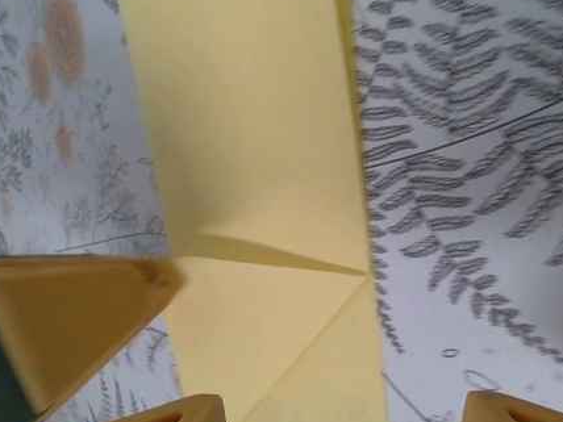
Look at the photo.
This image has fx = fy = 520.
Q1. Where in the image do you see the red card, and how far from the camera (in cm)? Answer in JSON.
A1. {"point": null, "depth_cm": null}

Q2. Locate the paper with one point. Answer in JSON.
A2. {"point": [249, 140]}

